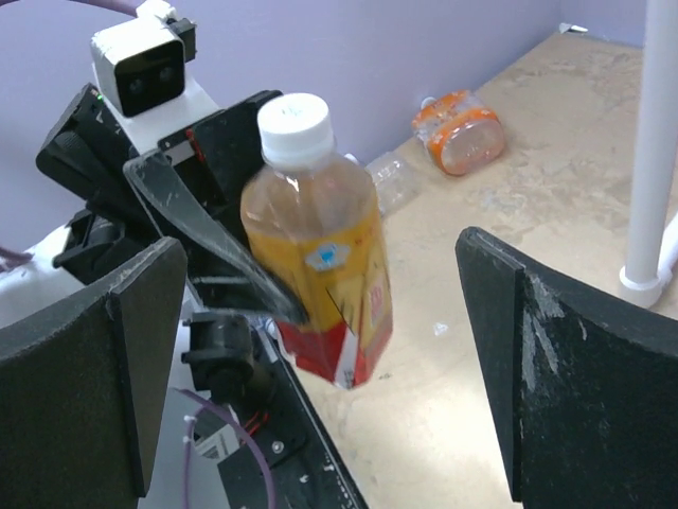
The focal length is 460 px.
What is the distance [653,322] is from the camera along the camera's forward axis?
0.078 metres

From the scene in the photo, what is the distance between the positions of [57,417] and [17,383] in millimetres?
14

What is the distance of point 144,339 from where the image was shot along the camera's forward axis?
0.377ft

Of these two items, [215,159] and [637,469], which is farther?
[215,159]

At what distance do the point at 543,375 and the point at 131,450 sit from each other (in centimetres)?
9.5

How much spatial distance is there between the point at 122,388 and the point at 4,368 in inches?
1.61

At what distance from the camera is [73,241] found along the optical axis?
12.97 inches

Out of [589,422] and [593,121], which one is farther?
[593,121]

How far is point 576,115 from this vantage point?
0.748 m

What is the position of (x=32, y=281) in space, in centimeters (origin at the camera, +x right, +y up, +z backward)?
(-22.6, -2.0, -32.3)

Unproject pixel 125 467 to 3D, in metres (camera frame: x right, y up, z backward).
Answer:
(-0.051, -0.050, -0.105)

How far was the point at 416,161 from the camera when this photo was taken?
2.675 feet

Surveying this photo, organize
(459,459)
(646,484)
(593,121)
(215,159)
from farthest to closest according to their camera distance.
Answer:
1. (593,121)
2. (459,459)
3. (215,159)
4. (646,484)

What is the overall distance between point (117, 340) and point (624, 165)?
716mm

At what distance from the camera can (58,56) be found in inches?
20.71

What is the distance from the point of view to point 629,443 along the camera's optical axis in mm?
73

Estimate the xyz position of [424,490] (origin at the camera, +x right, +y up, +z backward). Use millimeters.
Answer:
(94, -262, -511)

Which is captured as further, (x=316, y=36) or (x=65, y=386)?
(x=316, y=36)

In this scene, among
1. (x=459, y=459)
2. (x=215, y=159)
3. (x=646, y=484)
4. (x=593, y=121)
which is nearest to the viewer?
(x=646, y=484)

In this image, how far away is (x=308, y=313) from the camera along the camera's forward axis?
0.230 metres

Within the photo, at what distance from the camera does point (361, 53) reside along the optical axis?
71.5 centimetres

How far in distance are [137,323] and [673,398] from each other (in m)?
0.106

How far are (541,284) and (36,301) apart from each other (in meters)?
0.353
